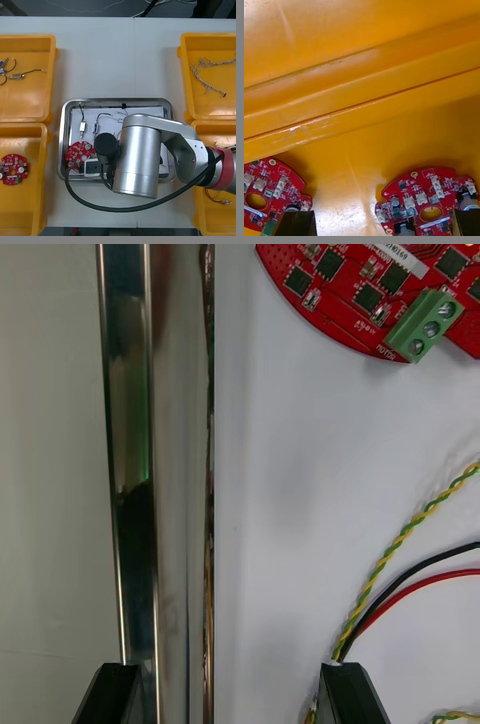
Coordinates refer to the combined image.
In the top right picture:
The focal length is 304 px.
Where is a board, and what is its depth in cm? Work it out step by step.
Pixel: (429, 203)
Opposite edges: (379, 223), (476, 186)
Apparent size = √((476 − 379)² + (223 − 186)²) = 104 px
Physical size ≈ 9.0 cm
Depth = focal length × physical size / apparent size = 304 × 9.0 / 104 = 26.3 cm
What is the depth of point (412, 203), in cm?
25.9
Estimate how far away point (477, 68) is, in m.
0.174
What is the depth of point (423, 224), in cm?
27.5
